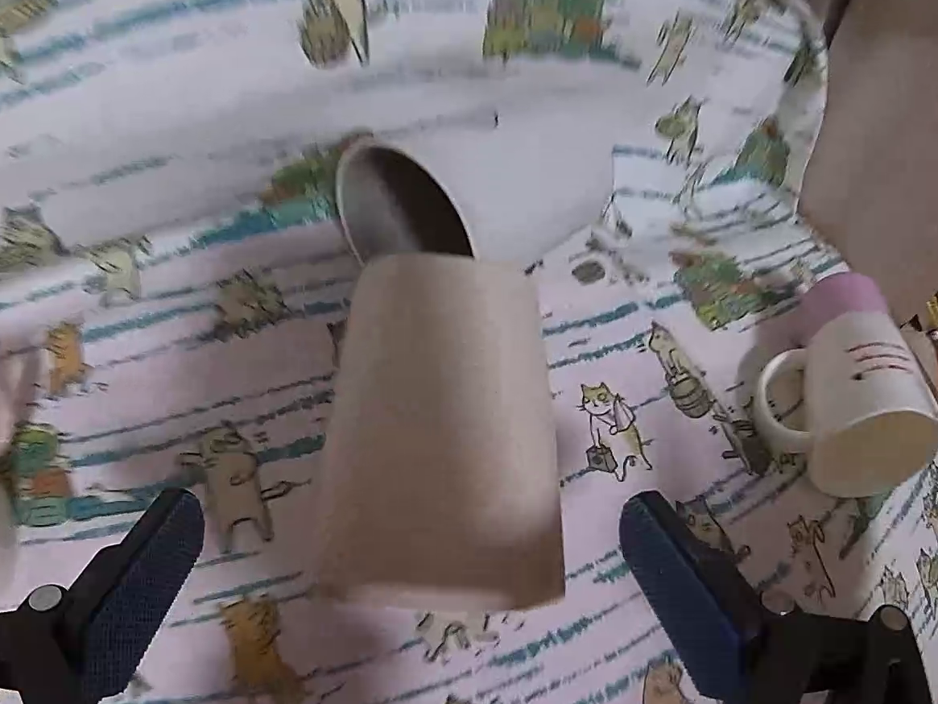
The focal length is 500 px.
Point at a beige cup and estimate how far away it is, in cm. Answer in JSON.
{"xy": [440, 464], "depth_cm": 11.7}
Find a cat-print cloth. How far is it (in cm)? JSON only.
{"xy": [90, 191], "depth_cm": 16.4}
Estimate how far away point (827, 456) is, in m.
0.165
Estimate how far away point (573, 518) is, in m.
0.176
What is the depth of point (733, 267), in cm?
26.7
